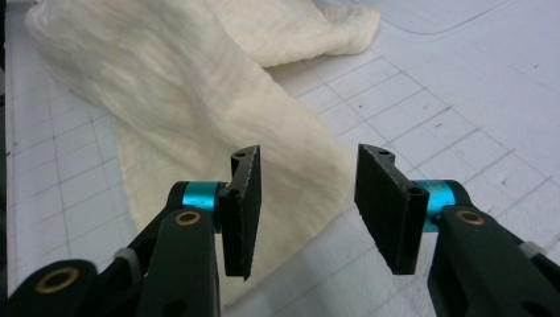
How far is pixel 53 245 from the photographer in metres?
0.137

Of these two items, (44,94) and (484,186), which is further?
(44,94)

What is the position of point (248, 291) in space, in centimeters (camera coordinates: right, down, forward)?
(-1.3, 5.5, 11.9)

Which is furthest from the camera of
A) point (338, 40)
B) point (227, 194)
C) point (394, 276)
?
point (338, 40)

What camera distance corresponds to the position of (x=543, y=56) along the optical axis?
187mm

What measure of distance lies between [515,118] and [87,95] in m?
0.264

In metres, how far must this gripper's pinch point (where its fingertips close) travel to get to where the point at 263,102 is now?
0.034

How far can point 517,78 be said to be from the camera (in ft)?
0.581

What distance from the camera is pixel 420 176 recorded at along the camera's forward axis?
143 mm

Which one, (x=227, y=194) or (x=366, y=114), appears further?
(x=366, y=114)

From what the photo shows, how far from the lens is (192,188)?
7.9cm

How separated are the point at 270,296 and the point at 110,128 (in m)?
0.141

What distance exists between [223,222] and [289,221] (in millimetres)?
69

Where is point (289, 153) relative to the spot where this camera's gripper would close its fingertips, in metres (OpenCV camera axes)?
(-0.005, -0.008, 0.003)

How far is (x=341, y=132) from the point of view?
0.163m

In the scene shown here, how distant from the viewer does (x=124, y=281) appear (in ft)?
0.199

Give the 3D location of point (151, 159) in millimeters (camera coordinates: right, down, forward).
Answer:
(-73, 1, 162)

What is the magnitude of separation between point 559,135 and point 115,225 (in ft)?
0.766

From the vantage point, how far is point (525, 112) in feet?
0.530

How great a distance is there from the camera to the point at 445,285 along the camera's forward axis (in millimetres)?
64

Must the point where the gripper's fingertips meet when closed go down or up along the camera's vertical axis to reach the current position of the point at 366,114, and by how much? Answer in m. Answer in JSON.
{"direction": "up", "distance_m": 0.032}

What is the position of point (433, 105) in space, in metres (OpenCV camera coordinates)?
(0.092, -0.032, 0.170)

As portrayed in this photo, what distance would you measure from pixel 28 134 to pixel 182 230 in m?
0.186

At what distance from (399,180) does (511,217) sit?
0.302 feet

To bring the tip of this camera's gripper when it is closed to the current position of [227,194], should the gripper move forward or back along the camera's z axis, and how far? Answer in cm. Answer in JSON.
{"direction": "back", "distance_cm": 4.1}

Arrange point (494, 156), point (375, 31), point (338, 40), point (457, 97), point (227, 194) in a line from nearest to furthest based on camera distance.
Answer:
point (227, 194) → point (494, 156) → point (457, 97) → point (338, 40) → point (375, 31)

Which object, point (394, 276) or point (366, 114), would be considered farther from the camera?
point (366, 114)
